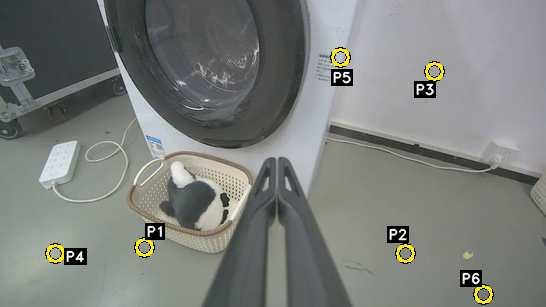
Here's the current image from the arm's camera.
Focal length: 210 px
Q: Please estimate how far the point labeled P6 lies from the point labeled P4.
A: 45.5 in
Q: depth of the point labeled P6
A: 20.1 in
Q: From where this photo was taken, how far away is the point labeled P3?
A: 29.4 in
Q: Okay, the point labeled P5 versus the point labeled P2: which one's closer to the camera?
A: The point labeled P5
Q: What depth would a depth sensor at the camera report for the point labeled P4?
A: 21.3 in
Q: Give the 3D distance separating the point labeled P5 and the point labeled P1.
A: 26.4 in
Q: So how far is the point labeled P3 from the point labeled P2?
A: 25.3 in
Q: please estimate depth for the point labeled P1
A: 22.5 in
